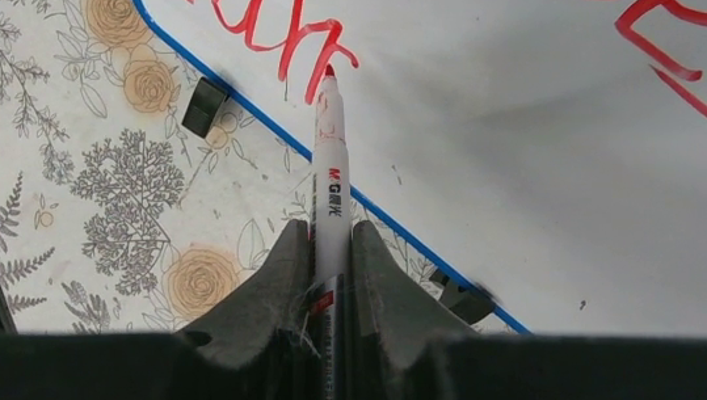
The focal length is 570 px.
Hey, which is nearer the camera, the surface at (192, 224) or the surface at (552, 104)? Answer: surface at (552, 104)
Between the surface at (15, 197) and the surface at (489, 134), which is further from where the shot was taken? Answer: surface at (15, 197)
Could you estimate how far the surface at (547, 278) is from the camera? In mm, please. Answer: 221
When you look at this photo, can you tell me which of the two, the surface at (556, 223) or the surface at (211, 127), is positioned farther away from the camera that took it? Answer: surface at (211, 127)
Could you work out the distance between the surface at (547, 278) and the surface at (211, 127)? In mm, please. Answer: 163
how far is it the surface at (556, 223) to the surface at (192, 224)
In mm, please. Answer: 179
